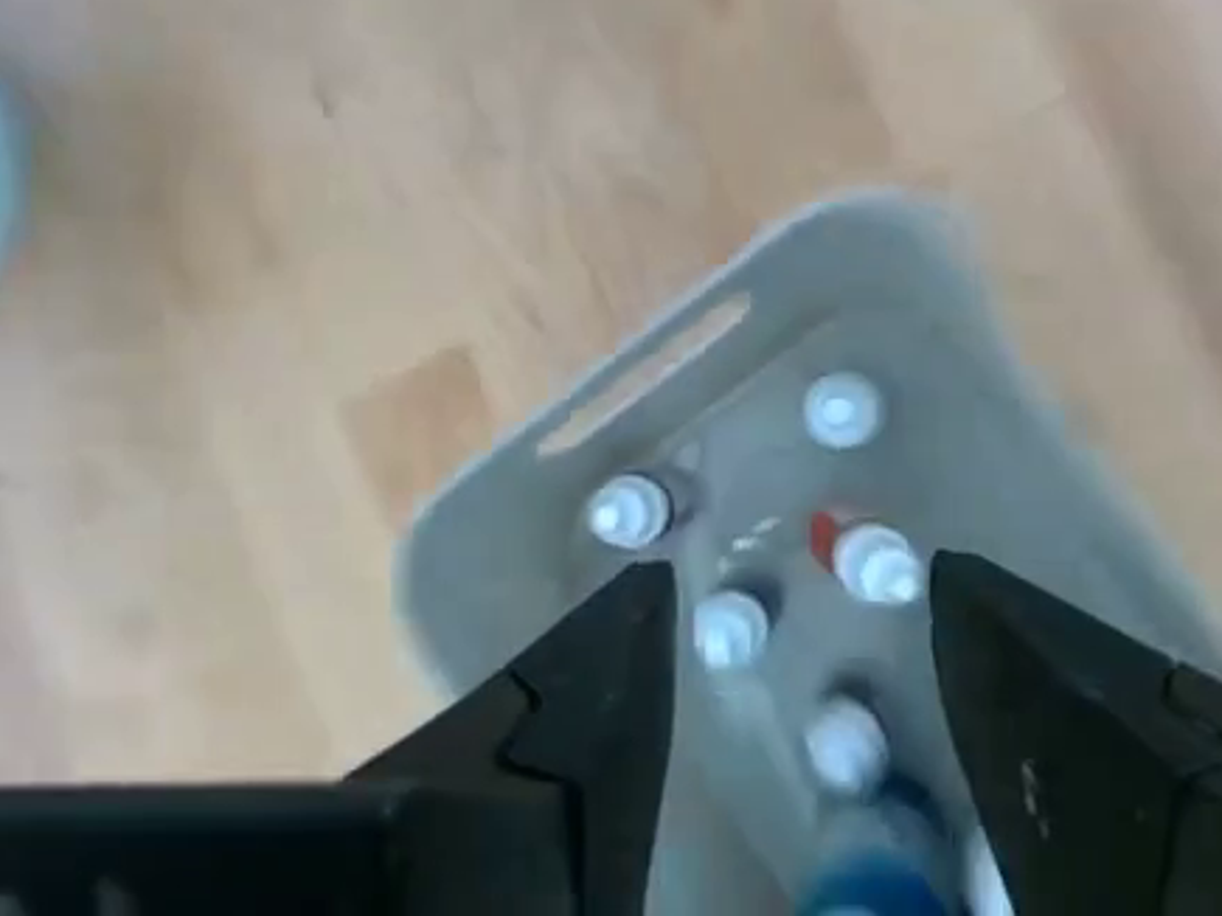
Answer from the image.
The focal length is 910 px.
Side to side, the width of the small white-capped bottle at (627, 507) is about 2 centimeters.
The distance from the camera to the grey tray at (981, 504) is 25 centimeters.
The distance between the lens and the small white-capped bottle at (627, 507) is 23 centimeters.
The distance separating the small white-capped bottle at (627, 507) and the grey tray at (981, 504) is roughly 10 centimeters.
